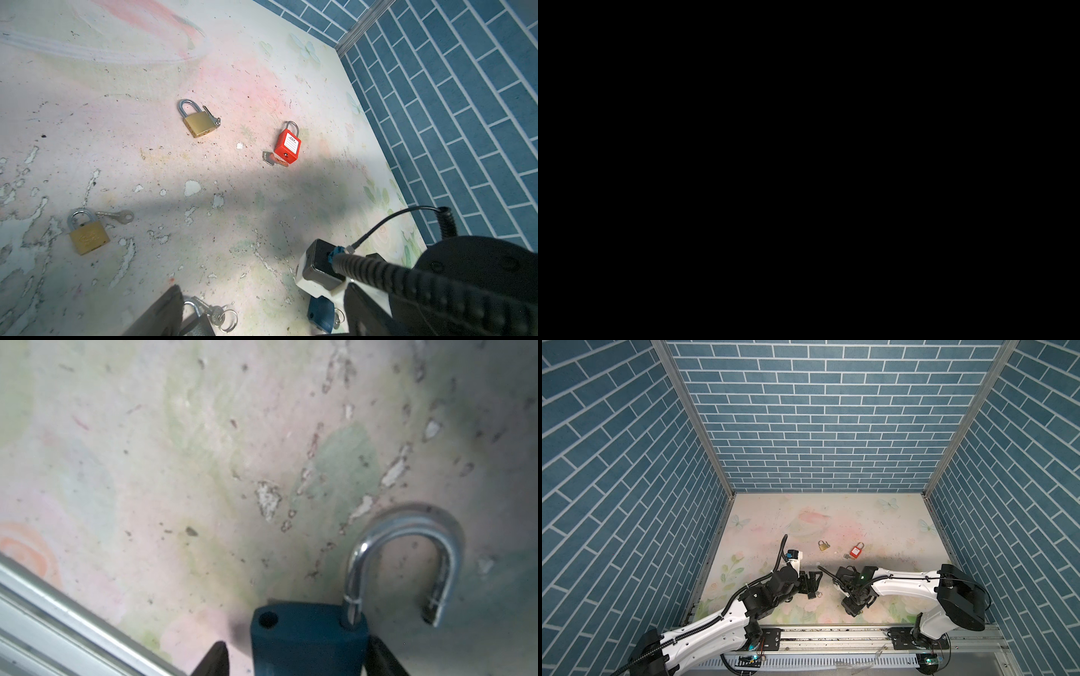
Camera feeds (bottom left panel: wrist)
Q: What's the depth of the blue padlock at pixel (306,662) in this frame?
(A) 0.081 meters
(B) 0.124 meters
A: (A)
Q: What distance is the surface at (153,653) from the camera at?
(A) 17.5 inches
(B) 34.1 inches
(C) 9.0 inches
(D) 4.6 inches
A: (D)
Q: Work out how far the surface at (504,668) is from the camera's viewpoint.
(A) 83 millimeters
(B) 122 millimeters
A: (A)
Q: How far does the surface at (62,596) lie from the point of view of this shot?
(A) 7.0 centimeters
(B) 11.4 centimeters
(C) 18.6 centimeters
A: (B)
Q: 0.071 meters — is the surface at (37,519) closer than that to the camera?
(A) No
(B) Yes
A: (A)
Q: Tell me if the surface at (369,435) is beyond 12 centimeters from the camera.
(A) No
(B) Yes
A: (A)
